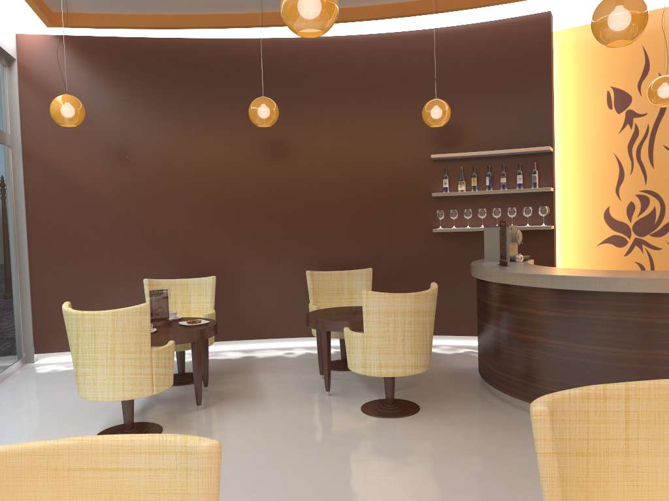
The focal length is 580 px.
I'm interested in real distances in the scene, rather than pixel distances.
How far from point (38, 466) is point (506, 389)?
12.8 feet

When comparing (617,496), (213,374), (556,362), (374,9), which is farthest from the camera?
(374,9)

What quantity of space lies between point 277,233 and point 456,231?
2.17 m

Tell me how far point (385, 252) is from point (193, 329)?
9.93 feet

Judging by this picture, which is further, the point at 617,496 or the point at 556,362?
the point at 556,362

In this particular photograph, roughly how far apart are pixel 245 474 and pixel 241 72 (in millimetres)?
5013

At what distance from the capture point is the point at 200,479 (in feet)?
4.48

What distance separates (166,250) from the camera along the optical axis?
23.0 ft

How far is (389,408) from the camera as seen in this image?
464 cm

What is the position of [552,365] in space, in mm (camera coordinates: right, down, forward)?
(1606, 850, 4271)

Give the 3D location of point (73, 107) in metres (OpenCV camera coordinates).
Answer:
(-2.36, -1.29, 5.23)

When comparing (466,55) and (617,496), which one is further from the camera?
(466,55)

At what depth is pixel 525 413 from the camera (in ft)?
14.7

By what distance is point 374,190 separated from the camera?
281 inches

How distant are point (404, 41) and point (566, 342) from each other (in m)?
4.32

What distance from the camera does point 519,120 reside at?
6.65m

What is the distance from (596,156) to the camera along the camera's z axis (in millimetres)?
6968

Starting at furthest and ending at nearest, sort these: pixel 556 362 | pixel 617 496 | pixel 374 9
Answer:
pixel 374 9
pixel 556 362
pixel 617 496

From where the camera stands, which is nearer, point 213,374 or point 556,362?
point 556,362

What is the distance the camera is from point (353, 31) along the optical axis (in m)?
7.16

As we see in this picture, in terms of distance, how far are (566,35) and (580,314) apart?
4.44 m

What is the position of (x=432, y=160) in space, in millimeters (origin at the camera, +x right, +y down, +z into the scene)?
(1179, -1084, 6991)

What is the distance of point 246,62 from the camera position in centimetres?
705
